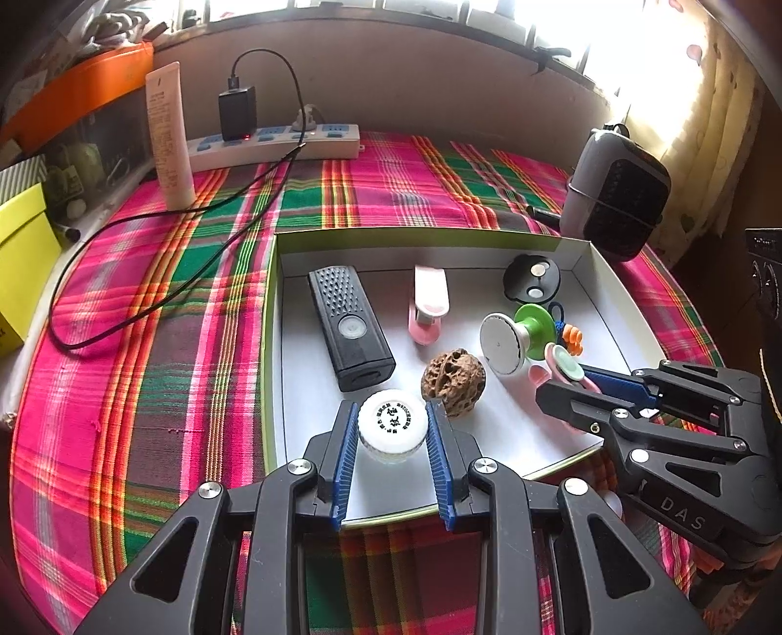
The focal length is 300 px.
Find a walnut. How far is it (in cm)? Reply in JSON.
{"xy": [453, 381], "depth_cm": 12.4}
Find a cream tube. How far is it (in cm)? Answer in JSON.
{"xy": [169, 137], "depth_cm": 16.4}
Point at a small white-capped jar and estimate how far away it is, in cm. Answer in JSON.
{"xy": [392, 423], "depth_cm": 10.8}
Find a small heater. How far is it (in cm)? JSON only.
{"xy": [616, 191], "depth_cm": 19.6}
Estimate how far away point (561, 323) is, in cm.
16.6
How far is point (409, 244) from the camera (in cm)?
17.9
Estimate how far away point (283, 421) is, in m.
0.127
